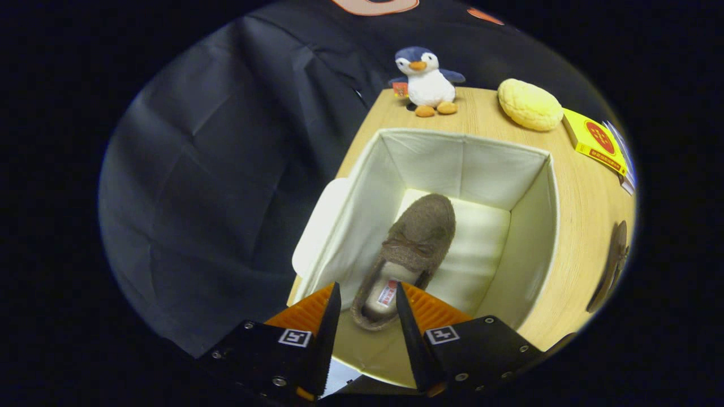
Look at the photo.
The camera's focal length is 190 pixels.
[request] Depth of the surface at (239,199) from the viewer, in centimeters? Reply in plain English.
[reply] Relative to the camera, the surface at (239,199) sits at a depth of 51 cm.
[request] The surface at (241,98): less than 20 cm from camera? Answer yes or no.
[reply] no
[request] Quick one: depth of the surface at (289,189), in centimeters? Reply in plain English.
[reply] Along the camera's viewing axis, the surface at (289,189) is 66 cm out.
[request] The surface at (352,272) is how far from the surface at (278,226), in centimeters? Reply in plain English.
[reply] The Euclidean distance from the surface at (278,226) to the surface at (352,272) measures 53 cm.
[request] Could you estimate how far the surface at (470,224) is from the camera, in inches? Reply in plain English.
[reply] The distance between the lens and the surface at (470,224) is 11 in.
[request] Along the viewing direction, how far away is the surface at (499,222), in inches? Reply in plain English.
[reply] Seen from the camera, the surface at (499,222) lies at a depth of 10 in.
